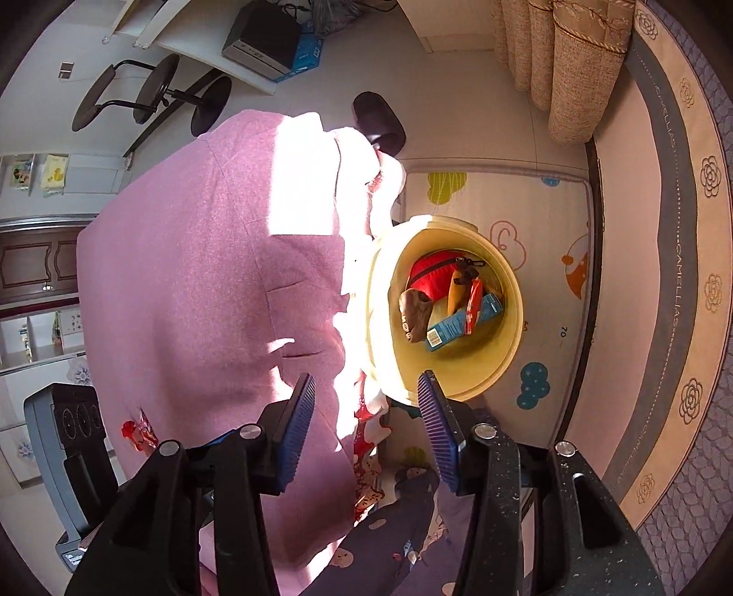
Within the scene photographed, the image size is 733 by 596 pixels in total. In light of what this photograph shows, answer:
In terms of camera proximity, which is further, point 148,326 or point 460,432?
point 148,326

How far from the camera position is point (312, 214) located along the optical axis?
0.282 metres

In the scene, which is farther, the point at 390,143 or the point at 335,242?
the point at 390,143

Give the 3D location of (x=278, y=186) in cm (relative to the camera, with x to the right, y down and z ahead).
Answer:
(-8.4, -11.8, 24.8)

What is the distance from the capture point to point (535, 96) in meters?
0.393

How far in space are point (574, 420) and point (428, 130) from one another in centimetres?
77.9

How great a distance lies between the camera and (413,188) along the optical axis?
0.646 meters

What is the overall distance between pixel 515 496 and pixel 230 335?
0.853ft

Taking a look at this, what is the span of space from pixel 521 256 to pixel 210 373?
2.027ft

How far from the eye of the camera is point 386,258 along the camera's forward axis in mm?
478

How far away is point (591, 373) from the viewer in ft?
1.382

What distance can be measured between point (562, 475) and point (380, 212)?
502mm

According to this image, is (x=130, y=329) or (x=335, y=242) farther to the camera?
(x=130, y=329)

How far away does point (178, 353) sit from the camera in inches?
10.79

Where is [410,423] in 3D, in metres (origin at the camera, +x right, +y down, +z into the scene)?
(0.125, 0.317, 0.719)

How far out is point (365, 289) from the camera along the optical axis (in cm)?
44.4

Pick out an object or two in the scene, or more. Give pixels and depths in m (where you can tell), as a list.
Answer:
- cartoon-print floor mat (541, 220): 0.522 m
- yellow bin (509, 367)
- red pouch (433, 271): 0.593 m
- brown crumpled bag (415, 317): 0.602 m
- blue carton (458, 328): 0.539 m
- bed (678, 275)

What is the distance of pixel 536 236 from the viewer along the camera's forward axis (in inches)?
20.95
